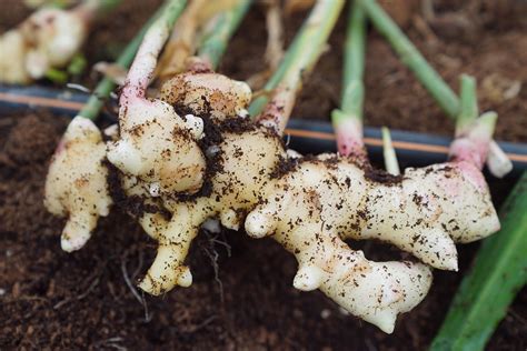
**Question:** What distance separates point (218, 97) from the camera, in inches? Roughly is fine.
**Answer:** 17 inches

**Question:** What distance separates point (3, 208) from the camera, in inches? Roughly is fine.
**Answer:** 20 inches

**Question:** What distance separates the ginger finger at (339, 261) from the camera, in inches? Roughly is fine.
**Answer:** 17 inches

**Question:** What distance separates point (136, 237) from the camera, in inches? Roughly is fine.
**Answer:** 20 inches

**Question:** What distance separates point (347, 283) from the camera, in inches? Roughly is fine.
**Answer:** 17 inches

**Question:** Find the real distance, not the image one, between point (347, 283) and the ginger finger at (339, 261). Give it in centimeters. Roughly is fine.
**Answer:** 1 centimeter

